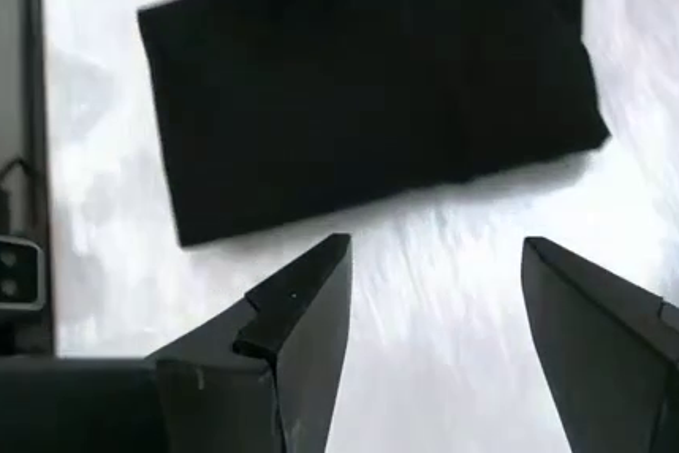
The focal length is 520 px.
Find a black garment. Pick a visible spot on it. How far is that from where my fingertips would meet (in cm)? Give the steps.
Where the fingertips would meet: pixel (436, 257), depth ≈ 10.9 cm
Black garment: pixel (369, 57), depth ≈ 31.2 cm
Forward = object depth - fingertip depth = 31.2 - 10.9 = 20.3 cm
Right of the fingertips ≈ -2.1 cm
Down from the fingertips ≈ -8.7 cm
Distance = √(forward² + right² + down²) = √(20.3² + (-2.1)² + (-8.7)²) = 22.2 cm
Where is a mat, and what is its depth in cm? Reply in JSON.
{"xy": [382, 97], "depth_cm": 30.5}
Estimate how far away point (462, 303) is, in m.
0.283
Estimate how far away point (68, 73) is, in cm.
38.9
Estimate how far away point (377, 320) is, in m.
0.290
